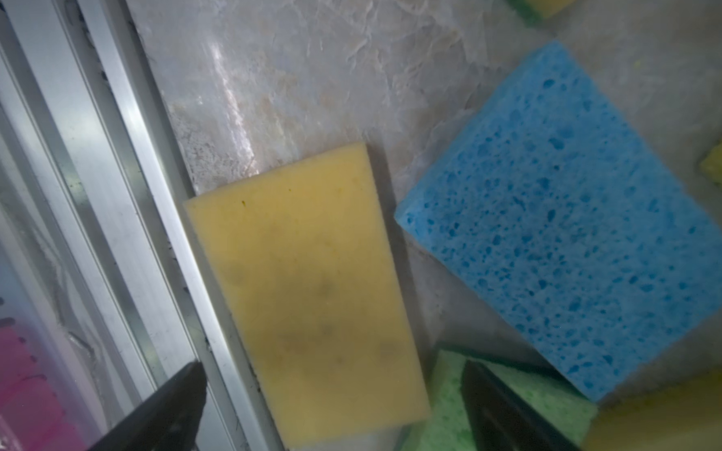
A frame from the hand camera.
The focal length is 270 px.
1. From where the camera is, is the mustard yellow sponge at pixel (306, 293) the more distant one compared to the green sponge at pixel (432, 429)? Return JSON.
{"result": false}
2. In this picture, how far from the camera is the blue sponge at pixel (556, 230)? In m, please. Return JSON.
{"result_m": 0.116}
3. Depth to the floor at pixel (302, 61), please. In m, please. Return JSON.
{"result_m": 0.107}
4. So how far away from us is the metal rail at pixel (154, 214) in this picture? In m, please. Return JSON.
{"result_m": 0.117}
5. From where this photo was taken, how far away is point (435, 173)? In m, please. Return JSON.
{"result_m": 0.109}
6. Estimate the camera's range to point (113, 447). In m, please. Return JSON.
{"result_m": 0.057}
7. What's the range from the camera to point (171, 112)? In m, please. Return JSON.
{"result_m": 0.108}
